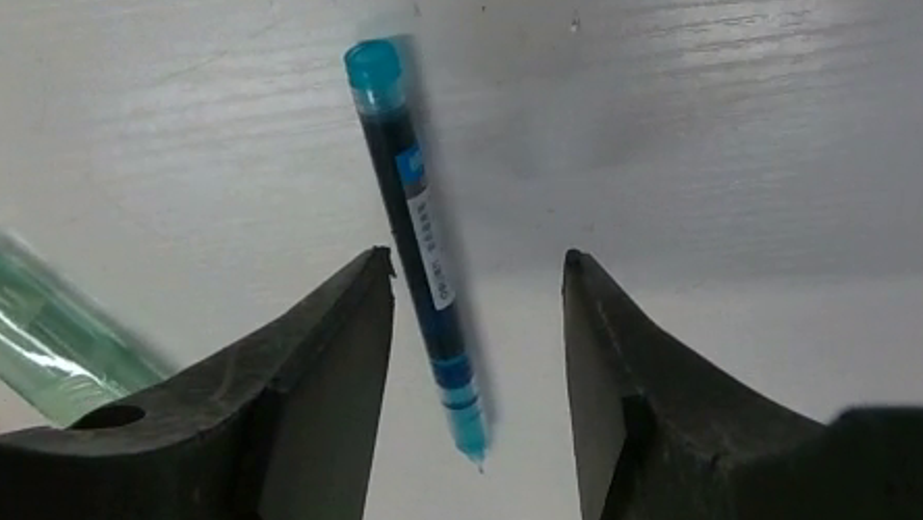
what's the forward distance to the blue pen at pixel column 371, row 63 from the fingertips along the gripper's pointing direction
2.4 cm.
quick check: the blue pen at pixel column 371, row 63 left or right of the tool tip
Left.
